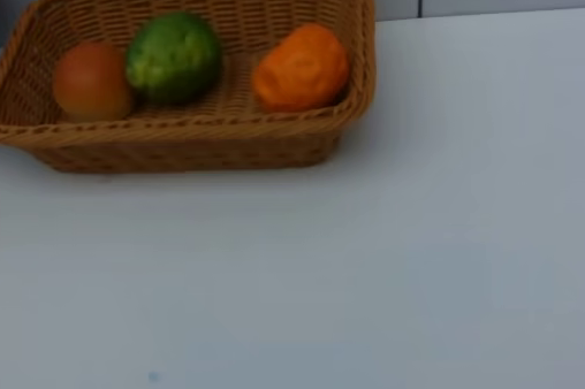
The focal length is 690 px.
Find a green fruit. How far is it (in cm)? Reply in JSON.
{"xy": [173, 55], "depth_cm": 55.3}
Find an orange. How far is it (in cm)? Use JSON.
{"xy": [301, 75], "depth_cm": 49.6}
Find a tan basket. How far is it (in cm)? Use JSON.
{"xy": [221, 130], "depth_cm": 48.1}
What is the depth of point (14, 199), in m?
0.567
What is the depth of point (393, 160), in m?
0.538
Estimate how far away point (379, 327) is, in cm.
44.1
